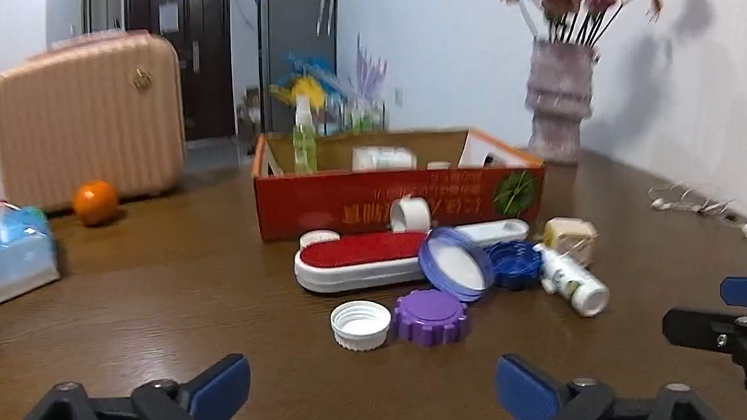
For grasp planning purposes, which is wider in reality, the small white cap at <358, 324> or the orange at <97, 198>?
Answer:
orange
Is the purple lid at <433, 316> narrow enough for a 110 mm grip?
Answer:
yes
To get to the orange at <97, 198> in this view, which way must the purple lid at <433, 316> slide, left or right?
Answer:
left
vertically in the picture, does the pink suitcase at <93, 109> go down or up to reach the purple lid at <433, 316>?
Answer:
down
Which way across the photo must the purple lid at <433, 316> be dragged so that it reaches the pink suitcase at <93, 109>? Answer right or left.
Answer:
left
